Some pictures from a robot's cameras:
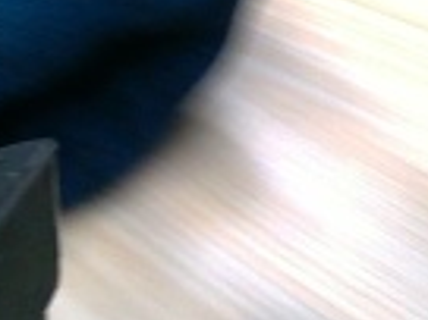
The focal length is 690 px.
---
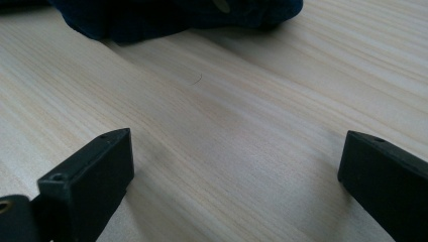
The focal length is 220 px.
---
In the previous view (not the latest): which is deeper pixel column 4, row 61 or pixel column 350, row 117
pixel column 350, row 117
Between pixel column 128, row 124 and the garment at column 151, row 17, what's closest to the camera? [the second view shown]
pixel column 128, row 124
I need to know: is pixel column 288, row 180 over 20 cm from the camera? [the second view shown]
no
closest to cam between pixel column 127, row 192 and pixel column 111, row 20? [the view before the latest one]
pixel column 111, row 20
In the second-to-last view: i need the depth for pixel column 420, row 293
about 13.9 cm
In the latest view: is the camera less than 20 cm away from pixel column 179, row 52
yes
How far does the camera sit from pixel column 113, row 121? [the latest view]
about 11.0 cm
